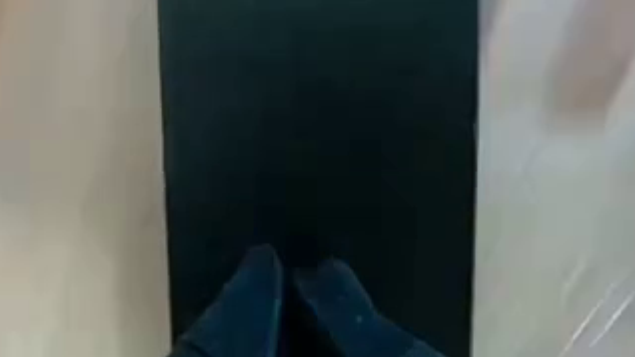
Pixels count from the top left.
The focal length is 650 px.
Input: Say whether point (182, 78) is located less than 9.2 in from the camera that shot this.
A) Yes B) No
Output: A)
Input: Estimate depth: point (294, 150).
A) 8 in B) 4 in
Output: B)
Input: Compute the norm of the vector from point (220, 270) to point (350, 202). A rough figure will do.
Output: 1 in
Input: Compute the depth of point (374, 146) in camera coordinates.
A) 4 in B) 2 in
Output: A)
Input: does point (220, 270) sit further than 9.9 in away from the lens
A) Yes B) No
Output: B)
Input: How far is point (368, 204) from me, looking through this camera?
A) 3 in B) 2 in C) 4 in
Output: C)
